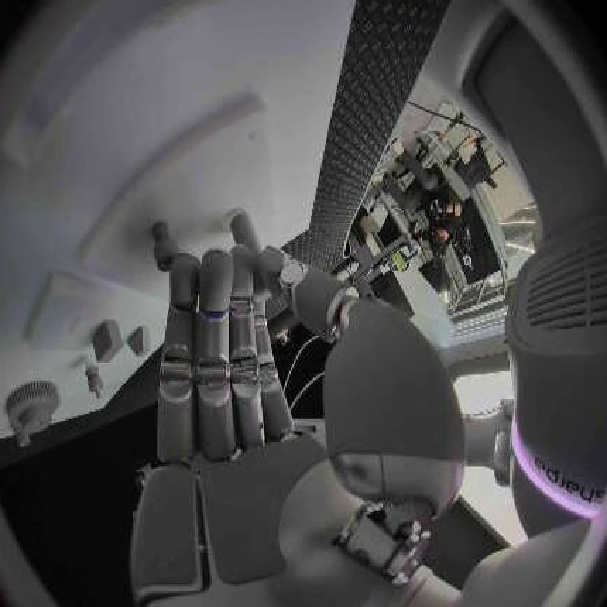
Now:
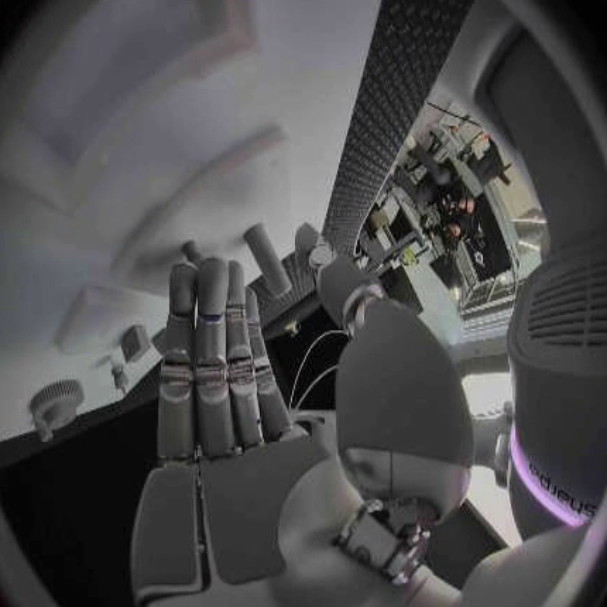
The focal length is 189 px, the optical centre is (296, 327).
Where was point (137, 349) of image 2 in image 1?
[109, 348]
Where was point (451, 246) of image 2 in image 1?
[439, 250]
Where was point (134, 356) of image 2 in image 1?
[105, 356]
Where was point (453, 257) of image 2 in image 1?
[442, 261]
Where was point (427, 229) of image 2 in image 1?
[415, 234]
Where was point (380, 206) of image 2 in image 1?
[369, 212]
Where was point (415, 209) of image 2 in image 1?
[404, 215]
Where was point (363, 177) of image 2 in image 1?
[351, 167]
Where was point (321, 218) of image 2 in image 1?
[308, 211]
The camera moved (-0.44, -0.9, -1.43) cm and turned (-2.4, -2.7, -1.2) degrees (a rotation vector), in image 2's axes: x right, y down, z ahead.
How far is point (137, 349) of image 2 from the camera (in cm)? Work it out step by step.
Match in image 1: (109, 348)
Lens distortion: too large to triangulate
Depth ≈ 11.2 cm
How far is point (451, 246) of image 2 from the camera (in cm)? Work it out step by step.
Match in image 1: (439, 250)
Lens distortion: too large to triangulate
Depth ≈ 198.9 cm
